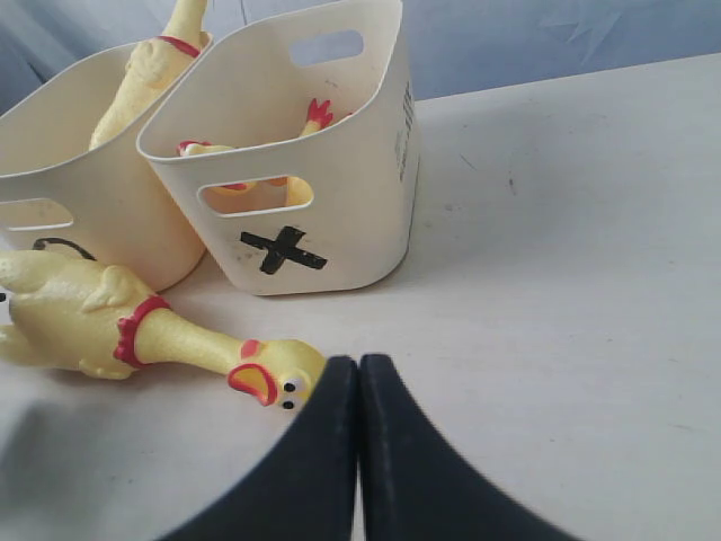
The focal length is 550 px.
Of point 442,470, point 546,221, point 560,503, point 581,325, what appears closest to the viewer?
point 442,470

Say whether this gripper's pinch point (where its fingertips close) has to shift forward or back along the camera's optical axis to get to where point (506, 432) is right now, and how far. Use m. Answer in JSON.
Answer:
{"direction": "forward", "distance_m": 0.189}

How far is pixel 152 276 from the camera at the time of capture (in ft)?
1.546

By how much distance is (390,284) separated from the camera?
423mm

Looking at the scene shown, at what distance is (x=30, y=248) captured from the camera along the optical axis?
0.464 meters

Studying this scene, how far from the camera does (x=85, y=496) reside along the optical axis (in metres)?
0.351

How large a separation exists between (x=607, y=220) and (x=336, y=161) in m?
0.214

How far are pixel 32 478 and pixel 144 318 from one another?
0.410 ft

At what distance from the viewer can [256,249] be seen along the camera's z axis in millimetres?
402

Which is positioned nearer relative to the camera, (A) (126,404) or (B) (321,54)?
(A) (126,404)

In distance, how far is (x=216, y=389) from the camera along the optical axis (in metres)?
0.388

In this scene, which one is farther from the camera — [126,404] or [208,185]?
[126,404]

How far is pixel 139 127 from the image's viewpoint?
0.417 m

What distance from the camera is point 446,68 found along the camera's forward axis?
740mm

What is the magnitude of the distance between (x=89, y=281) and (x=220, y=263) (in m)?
0.093

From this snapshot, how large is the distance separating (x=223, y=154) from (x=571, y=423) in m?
0.252

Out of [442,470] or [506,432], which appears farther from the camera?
[506,432]

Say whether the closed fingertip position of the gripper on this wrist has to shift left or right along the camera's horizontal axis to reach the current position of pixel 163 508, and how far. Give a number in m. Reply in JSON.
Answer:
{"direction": "left", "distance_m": 0.114}

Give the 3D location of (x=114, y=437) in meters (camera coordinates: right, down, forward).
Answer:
(-0.166, 0.129, 0.380)

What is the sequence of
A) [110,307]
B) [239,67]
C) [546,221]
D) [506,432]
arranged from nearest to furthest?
[506,432] → [110,307] → [546,221] → [239,67]

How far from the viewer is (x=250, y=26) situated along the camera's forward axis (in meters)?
0.527

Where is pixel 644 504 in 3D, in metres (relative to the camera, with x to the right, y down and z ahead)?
(0.135, 0.122, 0.265)

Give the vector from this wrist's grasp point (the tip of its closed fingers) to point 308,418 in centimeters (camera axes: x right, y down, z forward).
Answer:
(-0.8, -0.5, -3.1)

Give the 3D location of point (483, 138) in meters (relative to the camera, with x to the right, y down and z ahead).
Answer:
(0.122, -0.107, 0.545)

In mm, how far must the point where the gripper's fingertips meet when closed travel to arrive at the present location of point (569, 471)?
213

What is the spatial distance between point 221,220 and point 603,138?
1.105 ft

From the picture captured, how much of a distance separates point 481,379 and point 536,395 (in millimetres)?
33
